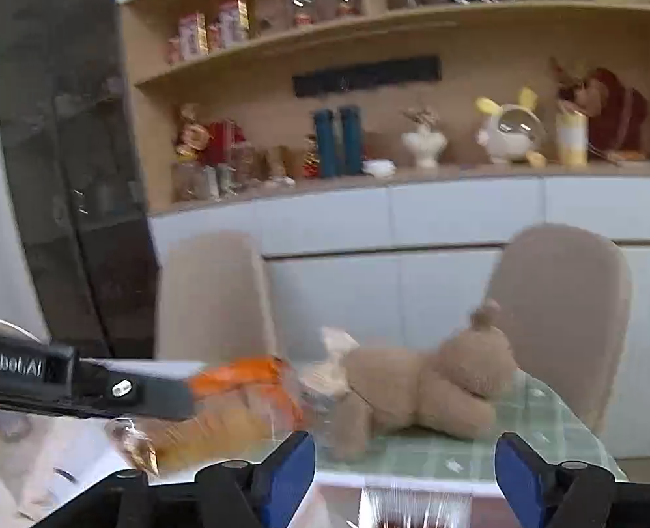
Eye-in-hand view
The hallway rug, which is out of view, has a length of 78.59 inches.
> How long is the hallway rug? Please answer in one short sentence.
The hallway rug is 78.59 inches long.
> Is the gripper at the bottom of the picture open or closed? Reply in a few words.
It is open.
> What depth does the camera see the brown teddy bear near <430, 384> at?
~51 cm.
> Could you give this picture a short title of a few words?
Plush toy on a dining table
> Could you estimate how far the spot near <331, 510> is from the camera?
~39 cm.
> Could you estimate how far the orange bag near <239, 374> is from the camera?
~61 cm.
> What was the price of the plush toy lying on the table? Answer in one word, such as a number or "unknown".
Unknown
